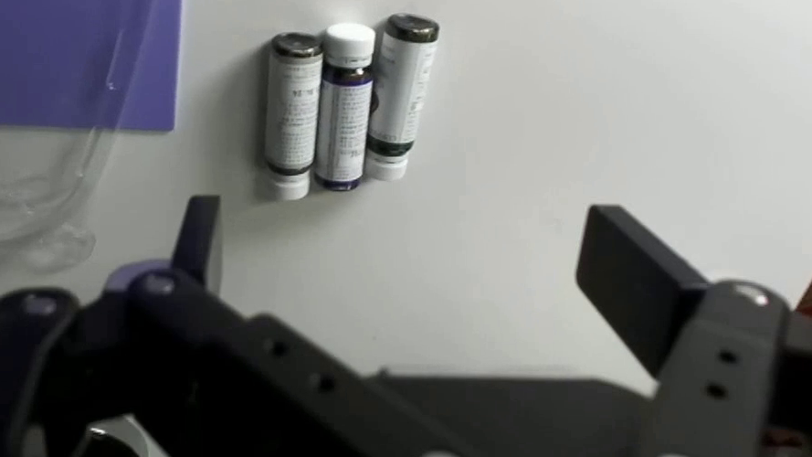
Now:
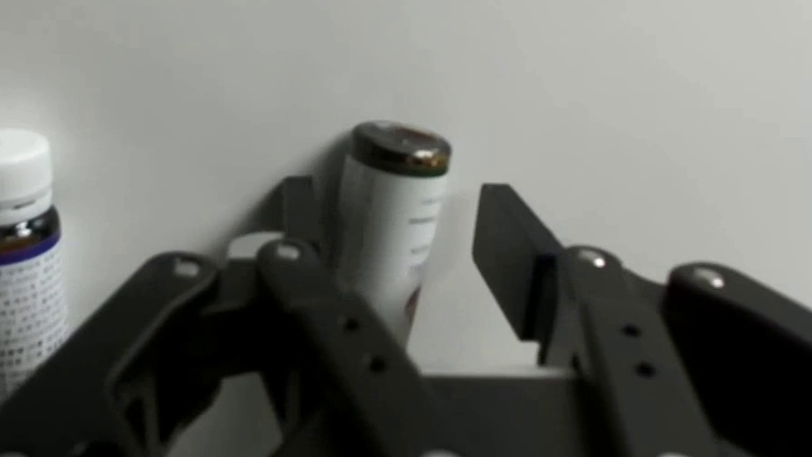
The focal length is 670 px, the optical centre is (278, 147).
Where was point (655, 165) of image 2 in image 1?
[677, 49]
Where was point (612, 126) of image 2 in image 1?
[653, 26]
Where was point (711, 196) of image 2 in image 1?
[709, 68]
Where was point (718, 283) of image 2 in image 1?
on the gripper
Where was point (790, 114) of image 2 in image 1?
[762, 21]
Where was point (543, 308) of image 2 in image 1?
on the gripper
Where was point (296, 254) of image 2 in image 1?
on the gripper
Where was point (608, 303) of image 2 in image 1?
on the gripper
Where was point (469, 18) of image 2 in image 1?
out of view
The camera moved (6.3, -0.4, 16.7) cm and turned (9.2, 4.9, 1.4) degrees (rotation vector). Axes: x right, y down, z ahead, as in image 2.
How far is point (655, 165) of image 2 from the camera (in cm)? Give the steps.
In image 1: (677, 49)
Lens distortion: small
Without the rotation = (677, 49) rotated by (-9.2, -4.9, -1.4) degrees = (598, 151)
Shift in x = 598 - 655 = -57 px
Pixels from centre = 598 - 278 = 320 px
Depth = (focal length × move right - pixels from centre × move ahead) / shift = (670 × 6.3 - 320 × 16.7) / (-57) = (4221 - 5344) / (-57) = -1123 / (-57) = 19.7 cm
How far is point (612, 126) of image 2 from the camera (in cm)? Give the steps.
In image 1: (653, 26)
Lens distortion: small
Without the rotation = (653, 26) rotated by (-9.2, -4.9, -1.4) degrees = (574, 130)
Shift in x = 574 - 612 = -38 px
Pixels from centre = 574 - 278 = 296 px
Depth = (focal length × move right - pixels from centre × move ahead) / shift = (670 × 6.3 - 296 × 16.7) / (-38) = (4221 - 4943.2) / (-38) = -722.2 / (-38) = 19.0 cm
